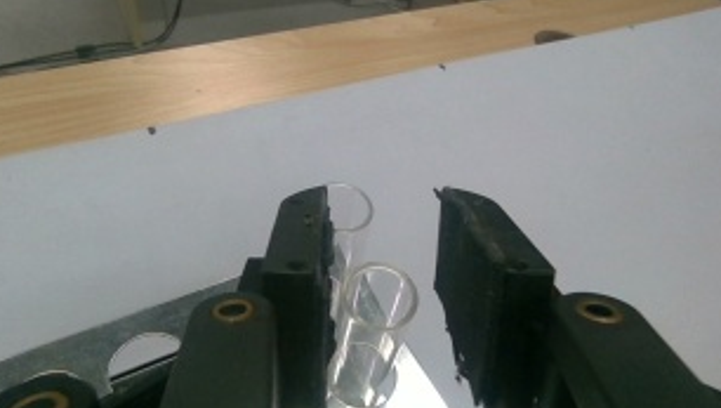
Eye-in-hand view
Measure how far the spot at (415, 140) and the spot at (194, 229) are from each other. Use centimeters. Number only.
14.1
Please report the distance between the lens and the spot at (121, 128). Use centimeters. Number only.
30.3
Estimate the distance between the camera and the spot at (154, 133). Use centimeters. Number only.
27.7
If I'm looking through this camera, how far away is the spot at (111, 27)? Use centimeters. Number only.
151.8
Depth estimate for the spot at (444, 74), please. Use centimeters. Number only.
36.0
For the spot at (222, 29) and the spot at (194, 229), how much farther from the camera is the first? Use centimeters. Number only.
133.5
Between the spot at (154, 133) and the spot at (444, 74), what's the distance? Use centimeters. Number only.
19.7
